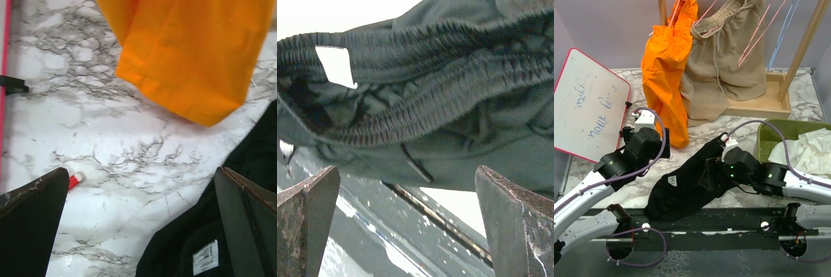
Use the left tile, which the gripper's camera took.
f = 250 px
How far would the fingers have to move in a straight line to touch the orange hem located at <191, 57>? approx 12.8 cm
